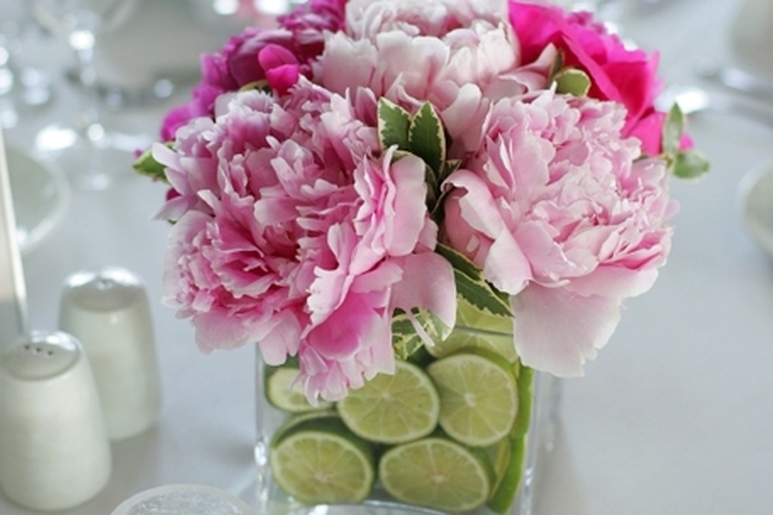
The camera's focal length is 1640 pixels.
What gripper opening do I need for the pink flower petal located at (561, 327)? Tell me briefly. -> 4 cm or so.
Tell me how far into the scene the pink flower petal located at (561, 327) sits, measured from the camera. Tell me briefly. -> About 66 cm from the camera.
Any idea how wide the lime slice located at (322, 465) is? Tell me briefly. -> Probably around 5 cm.
